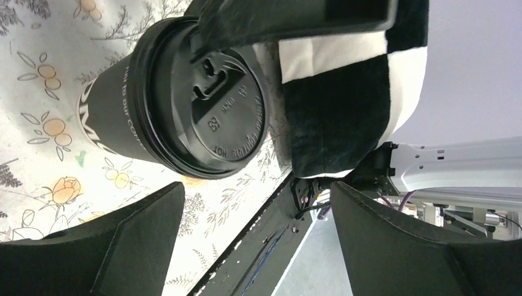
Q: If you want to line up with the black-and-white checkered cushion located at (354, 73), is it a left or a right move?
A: right
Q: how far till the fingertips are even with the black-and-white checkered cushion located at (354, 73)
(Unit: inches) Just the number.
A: 8.5
